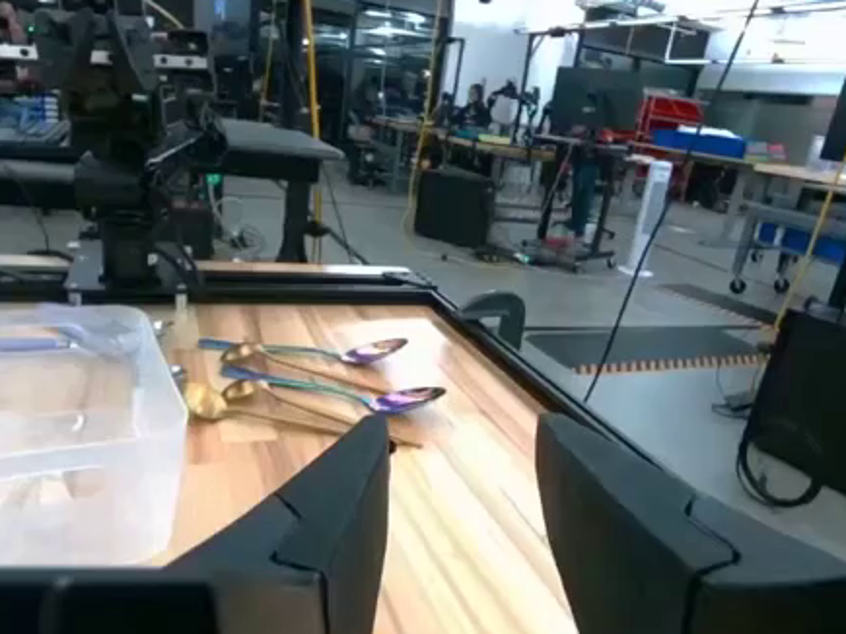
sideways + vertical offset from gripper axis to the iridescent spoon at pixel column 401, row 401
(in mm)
22mm to the left, 192mm down
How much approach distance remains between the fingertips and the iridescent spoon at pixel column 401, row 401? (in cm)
38.8cm
